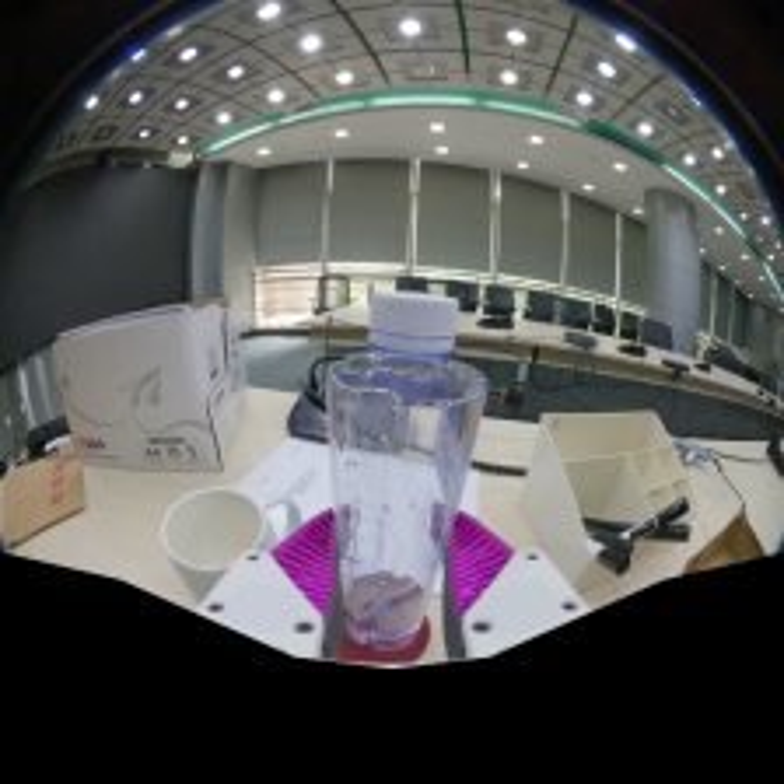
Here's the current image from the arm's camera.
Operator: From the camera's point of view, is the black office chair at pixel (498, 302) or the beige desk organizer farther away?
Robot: black office chair
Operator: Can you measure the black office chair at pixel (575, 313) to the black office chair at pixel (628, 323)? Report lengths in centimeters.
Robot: 145.9
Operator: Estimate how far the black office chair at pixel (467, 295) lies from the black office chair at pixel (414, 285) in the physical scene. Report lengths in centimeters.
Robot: 82.5
